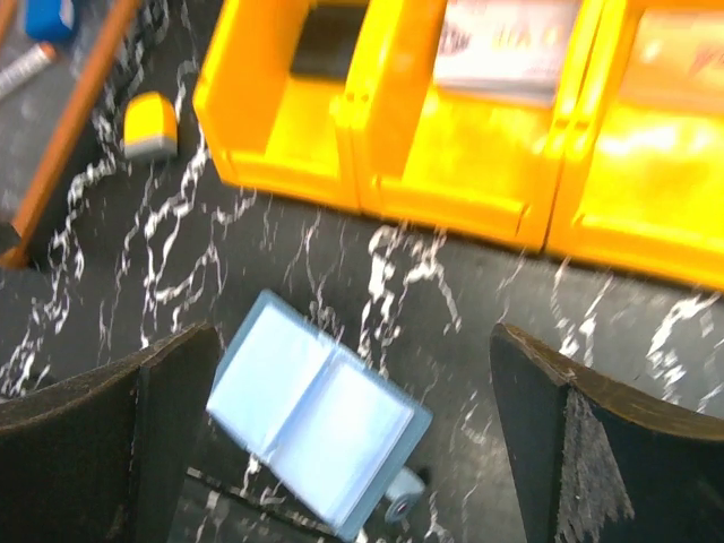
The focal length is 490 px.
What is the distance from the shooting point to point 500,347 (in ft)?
0.441

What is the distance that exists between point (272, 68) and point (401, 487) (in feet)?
1.051

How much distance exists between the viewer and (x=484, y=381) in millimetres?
314

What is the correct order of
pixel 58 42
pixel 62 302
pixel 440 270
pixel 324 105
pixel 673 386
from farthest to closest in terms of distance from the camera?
1. pixel 58 42
2. pixel 62 302
3. pixel 324 105
4. pixel 440 270
5. pixel 673 386

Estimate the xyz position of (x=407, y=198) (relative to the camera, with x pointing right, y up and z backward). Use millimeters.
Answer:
(29, 46, -307)

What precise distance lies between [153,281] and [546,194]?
0.329 metres

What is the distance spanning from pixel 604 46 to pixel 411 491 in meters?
0.283

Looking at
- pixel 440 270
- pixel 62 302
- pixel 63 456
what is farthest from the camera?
pixel 62 302

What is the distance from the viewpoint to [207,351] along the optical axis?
140mm

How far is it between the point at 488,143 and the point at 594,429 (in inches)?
11.18

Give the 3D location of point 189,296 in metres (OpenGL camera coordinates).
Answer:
(-0.143, -0.021, -0.410)

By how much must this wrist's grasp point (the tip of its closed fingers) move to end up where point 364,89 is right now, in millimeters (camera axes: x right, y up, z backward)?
(5, 125, -138)

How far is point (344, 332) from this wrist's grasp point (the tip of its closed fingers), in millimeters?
208

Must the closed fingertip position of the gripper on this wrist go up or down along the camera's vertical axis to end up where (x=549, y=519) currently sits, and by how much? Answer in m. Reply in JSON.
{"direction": "down", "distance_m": 0.032}

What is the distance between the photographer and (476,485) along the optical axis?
30.6cm

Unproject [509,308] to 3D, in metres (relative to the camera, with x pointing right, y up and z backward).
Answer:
(0.096, -0.024, -0.316)

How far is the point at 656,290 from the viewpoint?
0.286 m

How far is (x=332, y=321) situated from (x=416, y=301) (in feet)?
0.214

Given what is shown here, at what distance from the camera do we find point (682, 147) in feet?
0.955

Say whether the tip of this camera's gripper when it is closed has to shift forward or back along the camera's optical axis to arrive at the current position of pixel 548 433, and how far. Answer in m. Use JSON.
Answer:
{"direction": "back", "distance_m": 0.050}

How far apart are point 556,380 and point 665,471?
36 millimetres

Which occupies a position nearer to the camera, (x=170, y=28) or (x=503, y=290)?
(x=503, y=290)

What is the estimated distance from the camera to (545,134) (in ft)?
1.053

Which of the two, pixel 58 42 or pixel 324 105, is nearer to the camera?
pixel 324 105

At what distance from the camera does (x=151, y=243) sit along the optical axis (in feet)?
1.425

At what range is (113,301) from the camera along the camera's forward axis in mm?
440

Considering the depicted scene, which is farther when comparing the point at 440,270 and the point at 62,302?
the point at 62,302
